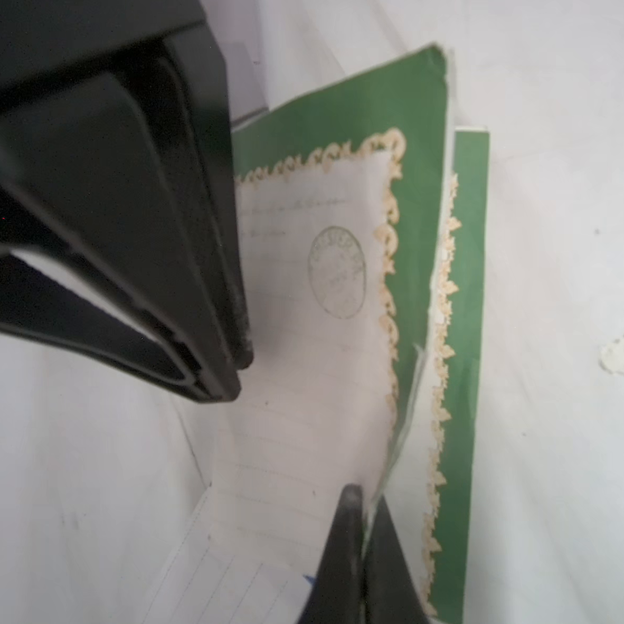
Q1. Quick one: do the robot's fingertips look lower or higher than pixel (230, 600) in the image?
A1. higher

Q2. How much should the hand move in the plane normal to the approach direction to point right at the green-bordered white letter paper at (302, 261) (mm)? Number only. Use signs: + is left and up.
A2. [18, 53]

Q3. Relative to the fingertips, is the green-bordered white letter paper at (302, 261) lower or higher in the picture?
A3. higher

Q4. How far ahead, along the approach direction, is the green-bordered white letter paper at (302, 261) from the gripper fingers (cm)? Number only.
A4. 3

